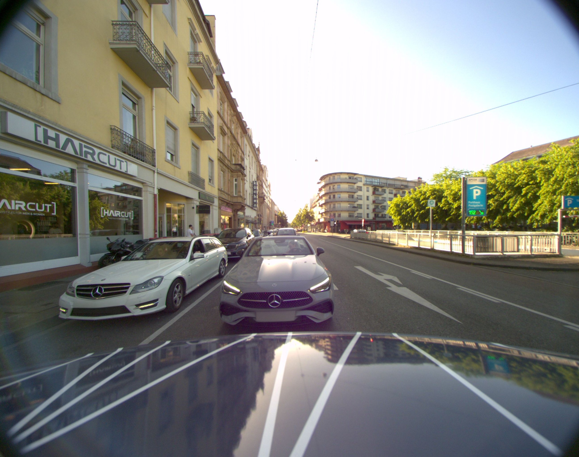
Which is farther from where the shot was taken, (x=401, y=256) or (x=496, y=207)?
(x=496, y=207)

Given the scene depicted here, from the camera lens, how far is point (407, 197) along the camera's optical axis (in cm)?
3201

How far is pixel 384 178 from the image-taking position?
222 feet

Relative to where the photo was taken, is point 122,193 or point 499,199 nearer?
point 122,193

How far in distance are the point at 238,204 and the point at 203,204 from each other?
7.31 meters

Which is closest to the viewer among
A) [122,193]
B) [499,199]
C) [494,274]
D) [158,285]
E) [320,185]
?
[158,285]

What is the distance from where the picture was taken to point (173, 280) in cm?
405

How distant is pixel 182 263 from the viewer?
5337mm

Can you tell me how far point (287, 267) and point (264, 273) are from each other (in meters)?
0.53

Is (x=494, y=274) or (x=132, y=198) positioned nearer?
(x=494, y=274)

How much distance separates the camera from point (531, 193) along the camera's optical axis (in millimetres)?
16456

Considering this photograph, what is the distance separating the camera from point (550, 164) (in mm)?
15680

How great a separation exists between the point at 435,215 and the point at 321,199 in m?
52.8

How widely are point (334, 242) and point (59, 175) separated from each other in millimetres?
19885

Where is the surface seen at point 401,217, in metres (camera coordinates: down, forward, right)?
(-2.06, 32.25, 17.54)

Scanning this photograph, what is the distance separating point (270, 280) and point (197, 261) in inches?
99.7

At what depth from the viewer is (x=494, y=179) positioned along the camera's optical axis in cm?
1911

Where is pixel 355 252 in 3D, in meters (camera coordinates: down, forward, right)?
(1.45, 13.45, 4.26)

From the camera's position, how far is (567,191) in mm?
13339

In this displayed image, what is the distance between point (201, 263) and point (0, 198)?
10538mm

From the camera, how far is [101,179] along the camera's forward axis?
749cm

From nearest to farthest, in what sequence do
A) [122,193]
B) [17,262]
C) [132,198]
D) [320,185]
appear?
[17,262]
[132,198]
[122,193]
[320,185]

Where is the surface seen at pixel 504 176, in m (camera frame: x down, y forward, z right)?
(-4.93, 18.54, 19.55)
